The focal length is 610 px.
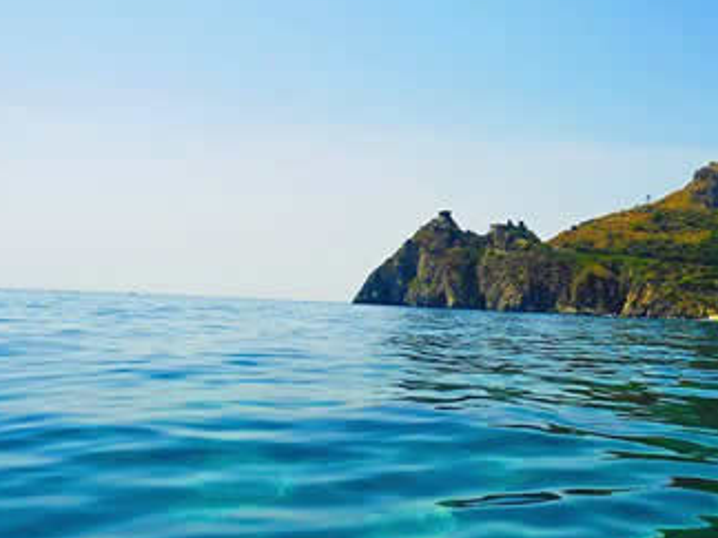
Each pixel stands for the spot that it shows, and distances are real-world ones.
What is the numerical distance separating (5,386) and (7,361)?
5178 millimetres

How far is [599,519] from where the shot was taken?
20.2 feet

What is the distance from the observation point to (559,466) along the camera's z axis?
27.1 feet

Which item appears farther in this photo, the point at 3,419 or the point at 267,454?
the point at 3,419

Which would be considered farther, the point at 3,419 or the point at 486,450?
the point at 3,419

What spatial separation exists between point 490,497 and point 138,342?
76.8 feet

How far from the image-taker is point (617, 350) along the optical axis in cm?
3357

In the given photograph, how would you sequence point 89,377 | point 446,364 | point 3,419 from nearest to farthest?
point 3,419, point 89,377, point 446,364

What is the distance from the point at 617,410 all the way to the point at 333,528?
30.1 feet

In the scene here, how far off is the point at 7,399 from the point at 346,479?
8669 millimetres

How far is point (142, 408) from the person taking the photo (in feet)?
41.3

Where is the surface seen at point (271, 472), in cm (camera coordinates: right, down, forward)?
(-110, 273, 813)

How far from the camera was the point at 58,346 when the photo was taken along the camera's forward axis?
82.0 ft

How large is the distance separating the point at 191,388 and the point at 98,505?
8352 mm

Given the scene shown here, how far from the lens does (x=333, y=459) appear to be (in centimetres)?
879

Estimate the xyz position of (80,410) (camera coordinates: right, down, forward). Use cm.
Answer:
(-506, 275, 1228)

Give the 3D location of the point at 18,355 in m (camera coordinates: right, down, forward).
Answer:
(-10.63, 2.97, 21.58)

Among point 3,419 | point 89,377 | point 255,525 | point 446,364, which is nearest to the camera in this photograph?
point 255,525

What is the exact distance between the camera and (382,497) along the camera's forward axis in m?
7.15

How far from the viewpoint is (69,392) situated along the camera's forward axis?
14.3 m

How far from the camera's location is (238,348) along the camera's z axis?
1041 inches

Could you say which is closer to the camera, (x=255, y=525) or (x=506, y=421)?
(x=255, y=525)

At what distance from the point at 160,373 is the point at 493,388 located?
365 inches
